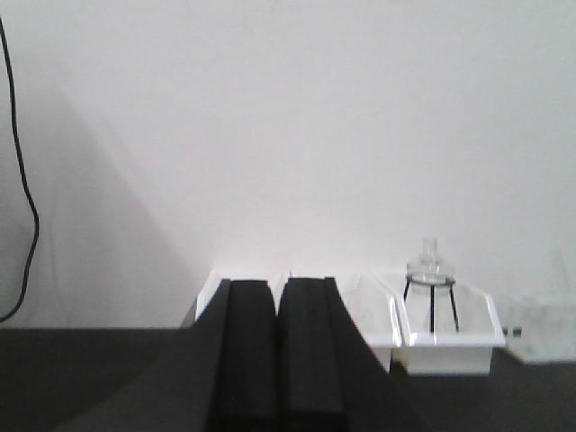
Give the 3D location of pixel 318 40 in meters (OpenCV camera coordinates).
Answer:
(0.077, -0.294, 0.830)

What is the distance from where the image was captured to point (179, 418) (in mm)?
64

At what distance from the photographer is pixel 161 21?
82.1 centimetres

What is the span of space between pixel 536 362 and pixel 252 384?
82.1 cm

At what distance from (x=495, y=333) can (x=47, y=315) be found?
798 millimetres

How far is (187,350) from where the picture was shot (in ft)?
0.284

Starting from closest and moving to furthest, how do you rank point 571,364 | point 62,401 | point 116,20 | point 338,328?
point 338,328, point 62,401, point 571,364, point 116,20

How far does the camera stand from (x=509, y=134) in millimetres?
868

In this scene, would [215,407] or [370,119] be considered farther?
[370,119]

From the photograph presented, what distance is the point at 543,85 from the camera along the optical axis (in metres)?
0.854

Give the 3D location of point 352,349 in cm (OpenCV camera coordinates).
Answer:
(1.5, 3.0, 8.8)

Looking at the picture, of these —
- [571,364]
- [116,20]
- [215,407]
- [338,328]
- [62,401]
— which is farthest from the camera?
[116,20]

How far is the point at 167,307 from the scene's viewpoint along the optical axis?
0.882 m

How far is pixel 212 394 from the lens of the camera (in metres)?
0.072

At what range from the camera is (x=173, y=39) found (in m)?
0.826

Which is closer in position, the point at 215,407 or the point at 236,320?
the point at 215,407

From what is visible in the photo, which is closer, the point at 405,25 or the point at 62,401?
the point at 62,401

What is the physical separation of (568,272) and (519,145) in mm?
285

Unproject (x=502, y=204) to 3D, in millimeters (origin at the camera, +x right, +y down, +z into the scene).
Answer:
(449, 13, 891)

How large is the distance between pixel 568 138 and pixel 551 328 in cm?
37.0

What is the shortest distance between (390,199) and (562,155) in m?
0.350

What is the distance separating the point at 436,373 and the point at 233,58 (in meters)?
0.638

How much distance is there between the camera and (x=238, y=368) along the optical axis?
8.4 cm
